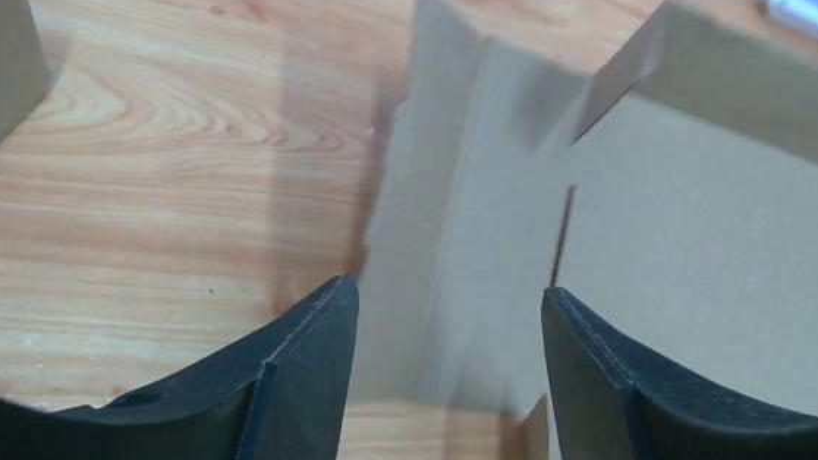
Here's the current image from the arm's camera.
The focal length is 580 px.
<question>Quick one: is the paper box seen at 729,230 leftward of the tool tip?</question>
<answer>no</answer>
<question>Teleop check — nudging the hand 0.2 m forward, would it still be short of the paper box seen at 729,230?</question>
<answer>no</answer>
